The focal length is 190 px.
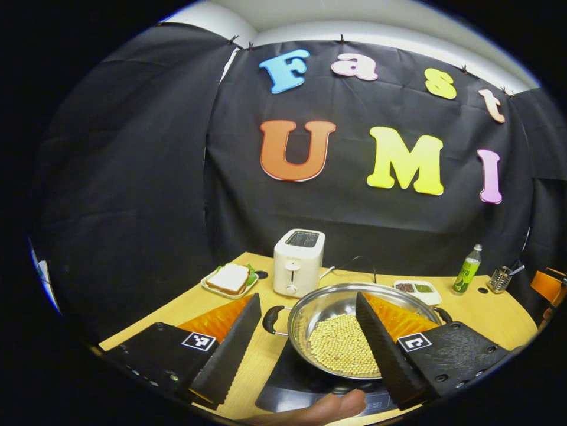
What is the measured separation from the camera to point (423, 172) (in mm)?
592

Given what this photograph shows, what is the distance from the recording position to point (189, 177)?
71.3 cm

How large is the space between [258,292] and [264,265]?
17.7cm

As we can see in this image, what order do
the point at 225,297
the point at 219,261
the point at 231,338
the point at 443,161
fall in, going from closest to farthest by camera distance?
the point at 231,338 < the point at 225,297 < the point at 443,161 < the point at 219,261

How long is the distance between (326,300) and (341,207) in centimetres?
47.2

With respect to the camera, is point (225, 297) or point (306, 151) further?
point (306, 151)

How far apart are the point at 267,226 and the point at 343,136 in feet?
1.73

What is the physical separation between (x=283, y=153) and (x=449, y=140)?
0.74m

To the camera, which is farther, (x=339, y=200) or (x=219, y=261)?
(x=219, y=261)

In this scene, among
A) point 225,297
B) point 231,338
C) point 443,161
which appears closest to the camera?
point 231,338

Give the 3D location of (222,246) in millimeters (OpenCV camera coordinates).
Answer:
(-288, 174, 843)

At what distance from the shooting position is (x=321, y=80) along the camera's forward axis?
63.8 centimetres

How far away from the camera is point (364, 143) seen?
0.65m

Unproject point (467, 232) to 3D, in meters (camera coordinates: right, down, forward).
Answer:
(0.778, 0.095, 0.515)

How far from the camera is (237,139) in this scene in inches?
29.81

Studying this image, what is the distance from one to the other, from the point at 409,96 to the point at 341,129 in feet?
1.30

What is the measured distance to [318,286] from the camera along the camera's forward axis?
1.759 ft

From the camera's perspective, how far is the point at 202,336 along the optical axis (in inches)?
2.74

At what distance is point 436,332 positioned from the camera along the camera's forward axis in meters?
0.05

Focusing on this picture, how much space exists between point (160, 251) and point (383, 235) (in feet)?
2.97

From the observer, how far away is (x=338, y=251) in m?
0.74

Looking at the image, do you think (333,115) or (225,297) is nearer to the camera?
(225,297)

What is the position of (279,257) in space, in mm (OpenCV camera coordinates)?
(-13, 126, 461)
